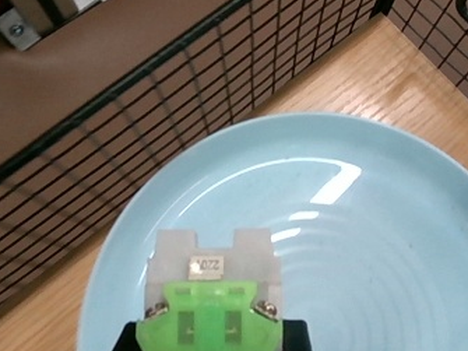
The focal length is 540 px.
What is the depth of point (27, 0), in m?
0.390
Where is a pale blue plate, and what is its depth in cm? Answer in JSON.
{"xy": [411, 277], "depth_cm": 23.1}
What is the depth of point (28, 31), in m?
0.431
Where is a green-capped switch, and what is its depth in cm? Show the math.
Position in the image: (207, 323)
Opposite edges: (140, 323), (281, 323)
Size in the image = 281 − 140 = 141 px
Physical size ≈ 3.7 cm
Depth = focal length × physical size / size in the image = 540 × 3.7 / 141 = 14.2 cm
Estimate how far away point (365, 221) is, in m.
0.237
